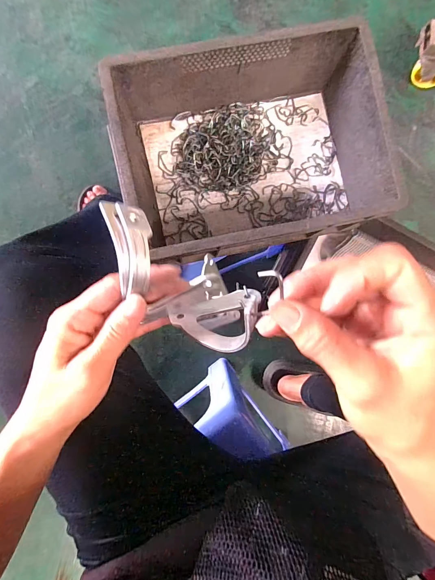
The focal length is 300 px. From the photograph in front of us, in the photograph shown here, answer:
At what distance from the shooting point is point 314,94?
1.573 feet

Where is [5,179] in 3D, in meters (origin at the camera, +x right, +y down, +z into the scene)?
(-0.479, -0.250, 0.685)

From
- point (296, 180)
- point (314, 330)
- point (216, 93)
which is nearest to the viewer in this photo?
point (314, 330)

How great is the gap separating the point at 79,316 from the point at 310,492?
1.101ft

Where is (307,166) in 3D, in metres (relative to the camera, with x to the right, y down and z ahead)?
(0.142, -0.196, 0.482)

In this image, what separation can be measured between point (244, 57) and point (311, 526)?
0.564 m

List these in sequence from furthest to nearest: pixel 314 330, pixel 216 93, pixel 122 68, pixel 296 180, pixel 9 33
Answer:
1. pixel 9 33
2. pixel 296 180
3. pixel 216 93
4. pixel 122 68
5. pixel 314 330

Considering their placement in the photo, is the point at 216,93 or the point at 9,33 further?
the point at 9,33

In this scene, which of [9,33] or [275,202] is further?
[9,33]

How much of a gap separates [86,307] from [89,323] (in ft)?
0.034

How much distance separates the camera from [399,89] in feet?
2.506

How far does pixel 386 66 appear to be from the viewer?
753 millimetres

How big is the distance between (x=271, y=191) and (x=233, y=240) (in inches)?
6.65

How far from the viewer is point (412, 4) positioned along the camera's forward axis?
2.475 feet

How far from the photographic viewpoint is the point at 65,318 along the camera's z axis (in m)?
0.190

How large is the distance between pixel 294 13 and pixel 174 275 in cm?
90.8

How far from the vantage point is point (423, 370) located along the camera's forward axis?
0.138 meters

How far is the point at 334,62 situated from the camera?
435 millimetres

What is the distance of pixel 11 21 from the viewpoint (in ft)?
2.297

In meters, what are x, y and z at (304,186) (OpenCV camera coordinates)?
(0.138, -0.165, 0.482)

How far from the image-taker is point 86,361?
0.600 ft

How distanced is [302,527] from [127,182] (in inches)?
17.29

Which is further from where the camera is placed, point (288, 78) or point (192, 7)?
point (192, 7)
